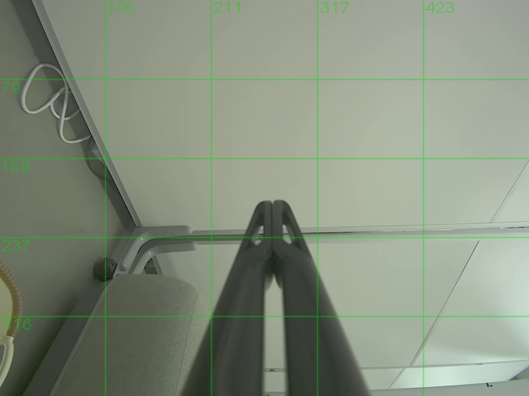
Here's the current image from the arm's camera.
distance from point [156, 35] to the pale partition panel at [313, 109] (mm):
371
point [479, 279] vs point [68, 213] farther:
point [479, 279]
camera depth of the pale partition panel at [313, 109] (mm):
630
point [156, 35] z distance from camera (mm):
549
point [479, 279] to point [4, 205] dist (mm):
1438
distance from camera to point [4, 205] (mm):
532
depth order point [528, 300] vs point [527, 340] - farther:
point [527, 340]
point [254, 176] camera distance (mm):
754
